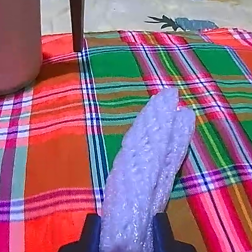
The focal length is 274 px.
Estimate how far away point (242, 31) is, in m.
0.34
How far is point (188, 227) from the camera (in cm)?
14.1
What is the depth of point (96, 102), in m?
0.21
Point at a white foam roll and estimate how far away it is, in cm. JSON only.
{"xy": [154, 149], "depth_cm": 13.7}
